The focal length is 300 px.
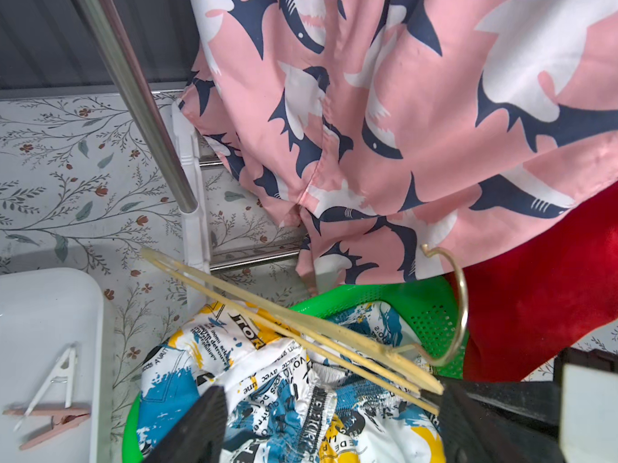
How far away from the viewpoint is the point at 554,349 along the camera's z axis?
0.802 feet

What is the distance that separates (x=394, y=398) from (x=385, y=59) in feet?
0.972

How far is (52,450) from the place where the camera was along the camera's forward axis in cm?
33.9

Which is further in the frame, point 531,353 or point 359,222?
point 359,222

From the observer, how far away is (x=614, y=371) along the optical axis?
99 millimetres

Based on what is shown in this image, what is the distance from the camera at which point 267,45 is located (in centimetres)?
30.7

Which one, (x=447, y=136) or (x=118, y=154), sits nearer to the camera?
(x=447, y=136)

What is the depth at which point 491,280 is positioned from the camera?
0.947 ft

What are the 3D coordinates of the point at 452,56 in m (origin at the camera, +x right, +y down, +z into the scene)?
(0.084, -0.095, 0.169)

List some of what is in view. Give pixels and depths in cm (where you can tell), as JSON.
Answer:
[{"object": "hanger", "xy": [297, 328]}, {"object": "white clothespin", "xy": [69, 378], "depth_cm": 35.6}]

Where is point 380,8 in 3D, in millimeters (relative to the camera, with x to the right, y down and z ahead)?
(47, -138, 195)

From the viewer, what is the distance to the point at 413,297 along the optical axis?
1.313ft

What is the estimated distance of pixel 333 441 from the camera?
12.17 inches

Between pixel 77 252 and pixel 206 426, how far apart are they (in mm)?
441

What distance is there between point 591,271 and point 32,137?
0.701 meters

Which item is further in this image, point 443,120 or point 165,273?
point 165,273

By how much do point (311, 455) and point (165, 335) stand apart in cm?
23.0

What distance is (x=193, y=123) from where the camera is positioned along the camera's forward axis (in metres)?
0.478
